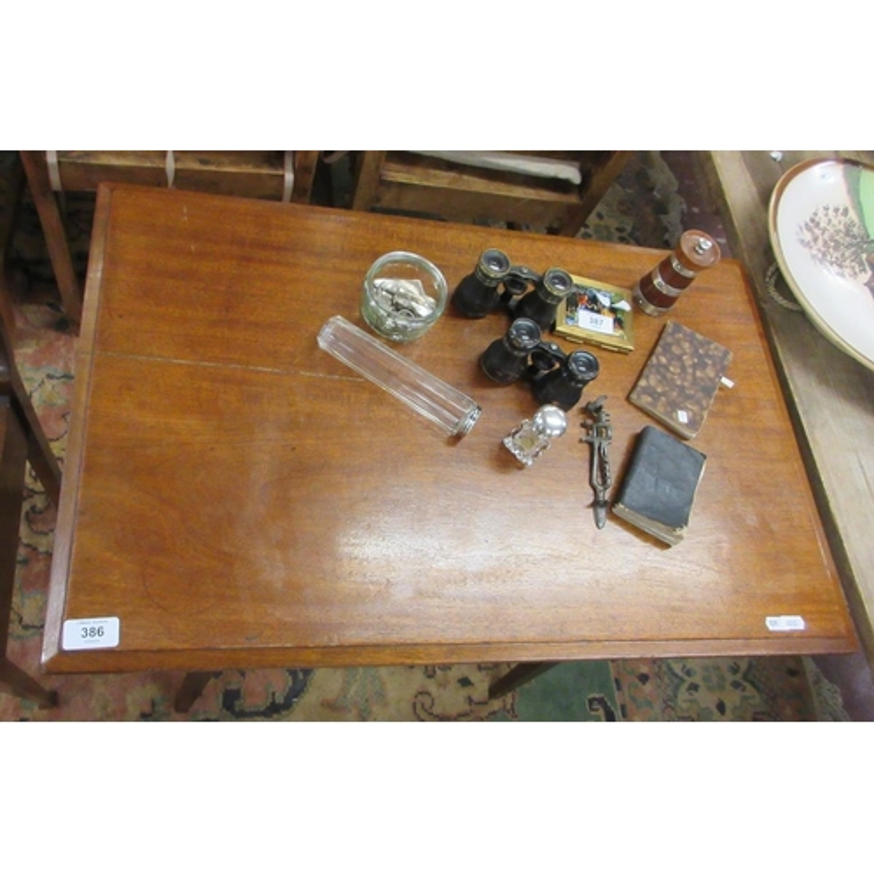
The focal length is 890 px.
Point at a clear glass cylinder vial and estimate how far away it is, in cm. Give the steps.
Pixel: (401, 376)
Opposite edges: (322, 326), (472, 425)
Size in pixels = √((472 - 322)² + (425 - 326)²) = 180 px
Actual size ≈ 16.5 cm
Depth = focal length × actual size / size in pixels = 890 × 16.5 / 180 = 81.6 cm
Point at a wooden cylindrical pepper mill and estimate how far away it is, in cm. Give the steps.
Pixel: (675, 273)
Opposite edges: (640, 308), (710, 236)
Size in pixels = √((710 - 640)² + (308 - 236)²) = 100 px
Actual size ≈ 9.9 cm
Depth = focal length × actual size / size in pixels = 890 × 9.9 / 100 = 88.1 cm
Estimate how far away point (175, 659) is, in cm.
68.4
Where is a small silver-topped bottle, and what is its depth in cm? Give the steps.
Pixel: (537, 434)
Opposite edges: (514, 455), (563, 411)
Size in pixels = √((563 - 514)² + (455 - 411)²) = 66 px
Actual size ≈ 5.9 cm
Depth = focal length × actual size / size in pixels = 890 × 5.9 / 66 = 79.6 cm
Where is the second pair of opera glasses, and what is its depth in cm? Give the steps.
Pixel: (511, 291)
Opposite edges: (457, 287), (568, 294)
Size in pixels = √((568 - 457)² + (294 - 287)²) = 111 px
Actual size ≈ 10.6 cm
Depth = focal length × actual size / size in pixels = 890 × 10.6 / 111 = 85.0 cm
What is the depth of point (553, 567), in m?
0.769
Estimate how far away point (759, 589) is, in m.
0.807
